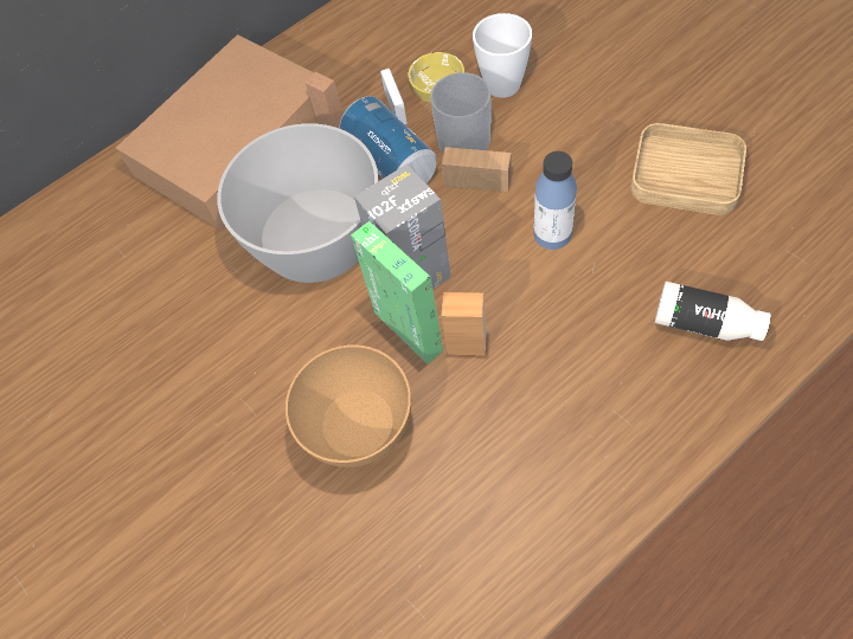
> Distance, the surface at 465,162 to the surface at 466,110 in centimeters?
10.6
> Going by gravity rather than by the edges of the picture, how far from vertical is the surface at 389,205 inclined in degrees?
90
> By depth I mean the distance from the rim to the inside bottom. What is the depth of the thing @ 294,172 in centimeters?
9.2
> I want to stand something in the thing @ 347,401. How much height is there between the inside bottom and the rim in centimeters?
5.8
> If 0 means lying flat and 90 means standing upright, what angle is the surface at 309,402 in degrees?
62
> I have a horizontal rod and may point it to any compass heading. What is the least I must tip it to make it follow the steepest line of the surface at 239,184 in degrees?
79
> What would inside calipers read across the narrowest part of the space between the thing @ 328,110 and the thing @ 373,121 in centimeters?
1.6
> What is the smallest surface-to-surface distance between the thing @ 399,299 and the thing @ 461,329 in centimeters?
0.5
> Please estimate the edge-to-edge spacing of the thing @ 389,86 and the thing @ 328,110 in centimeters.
6.4
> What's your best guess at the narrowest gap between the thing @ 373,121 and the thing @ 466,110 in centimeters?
2.3
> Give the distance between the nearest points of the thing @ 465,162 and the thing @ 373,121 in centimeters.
0.9
